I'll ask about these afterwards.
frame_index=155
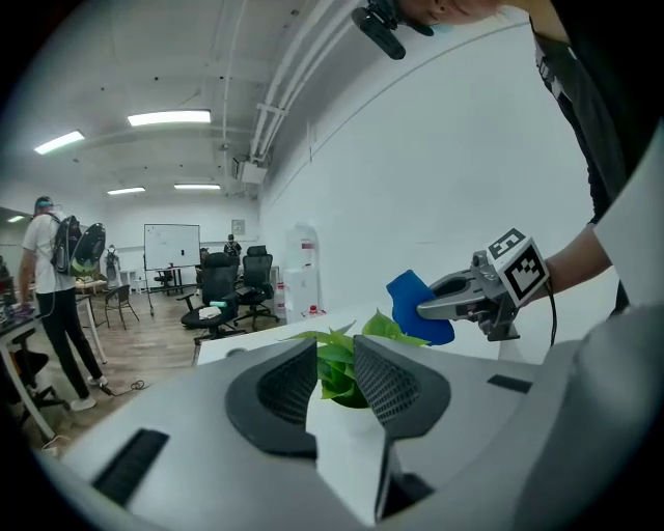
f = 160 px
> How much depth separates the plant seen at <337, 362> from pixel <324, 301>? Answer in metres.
~1.4 metres
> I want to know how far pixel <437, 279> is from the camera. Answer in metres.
~0.6 metres
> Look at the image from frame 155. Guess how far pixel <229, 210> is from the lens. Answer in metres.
~4.5 metres
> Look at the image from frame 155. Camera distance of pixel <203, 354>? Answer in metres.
~0.3 metres
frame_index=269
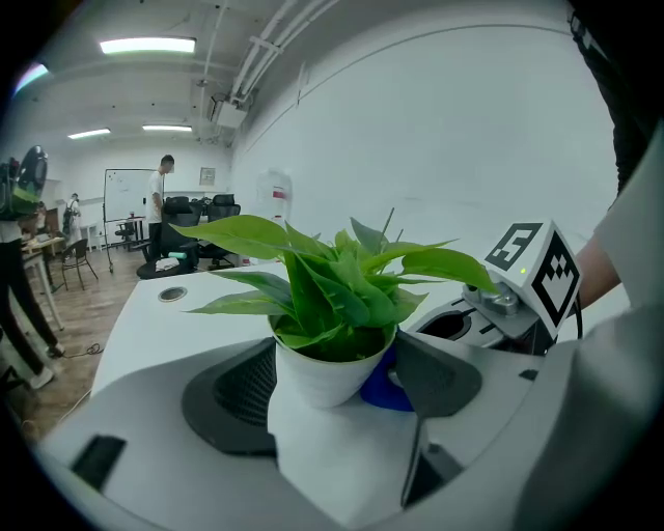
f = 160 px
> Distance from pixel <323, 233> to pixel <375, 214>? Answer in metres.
~0.4 metres
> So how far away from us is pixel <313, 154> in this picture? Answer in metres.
~1.1 metres
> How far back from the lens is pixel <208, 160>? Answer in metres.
~3.5 metres
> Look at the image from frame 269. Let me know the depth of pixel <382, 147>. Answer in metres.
~0.7 metres
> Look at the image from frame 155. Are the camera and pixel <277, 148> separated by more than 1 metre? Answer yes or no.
Yes
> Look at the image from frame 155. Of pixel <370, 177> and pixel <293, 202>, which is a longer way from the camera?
Pixel <293, 202>
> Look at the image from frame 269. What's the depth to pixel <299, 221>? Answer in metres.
~1.3 metres
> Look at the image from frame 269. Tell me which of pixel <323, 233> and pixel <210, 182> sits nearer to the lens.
Pixel <323, 233>
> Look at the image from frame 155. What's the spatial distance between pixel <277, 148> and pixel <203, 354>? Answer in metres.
~3.7 metres
